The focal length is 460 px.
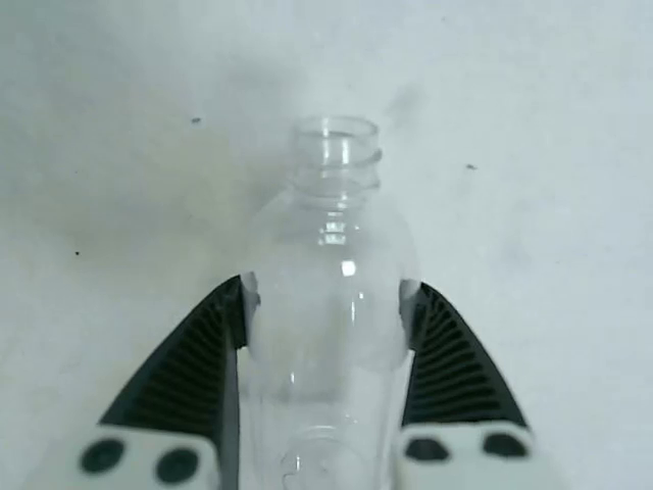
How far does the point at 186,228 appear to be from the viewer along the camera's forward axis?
13.9 cm

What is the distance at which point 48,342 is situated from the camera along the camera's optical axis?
0.15 meters

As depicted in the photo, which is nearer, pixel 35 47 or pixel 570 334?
pixel 35 47

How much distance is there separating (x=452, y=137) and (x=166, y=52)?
81 mm

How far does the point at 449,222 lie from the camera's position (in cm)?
14.0

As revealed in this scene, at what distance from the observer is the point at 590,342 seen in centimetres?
15.7

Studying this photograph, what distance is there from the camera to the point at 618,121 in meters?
0.13

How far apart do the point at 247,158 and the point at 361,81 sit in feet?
0.13

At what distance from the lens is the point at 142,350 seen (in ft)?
0.50

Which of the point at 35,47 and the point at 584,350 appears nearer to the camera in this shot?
the point at 35,47

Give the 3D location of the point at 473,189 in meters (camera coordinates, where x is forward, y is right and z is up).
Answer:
(0.137, 0.041, 0.017)

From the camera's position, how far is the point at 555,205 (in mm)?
140

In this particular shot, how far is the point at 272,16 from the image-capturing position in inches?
4.78

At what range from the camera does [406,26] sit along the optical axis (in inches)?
4.83

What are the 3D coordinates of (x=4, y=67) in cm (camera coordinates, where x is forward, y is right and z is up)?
(12.3, -8.9, 4.8)

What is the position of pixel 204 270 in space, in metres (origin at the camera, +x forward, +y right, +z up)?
(0.144, -0.041, -0.008)

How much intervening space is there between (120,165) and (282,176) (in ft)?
0.15

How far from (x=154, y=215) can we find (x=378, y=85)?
7.5 centimetres

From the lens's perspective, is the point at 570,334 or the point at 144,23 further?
the point at 570,334

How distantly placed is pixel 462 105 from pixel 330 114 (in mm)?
37

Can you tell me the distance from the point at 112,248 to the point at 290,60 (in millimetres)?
77
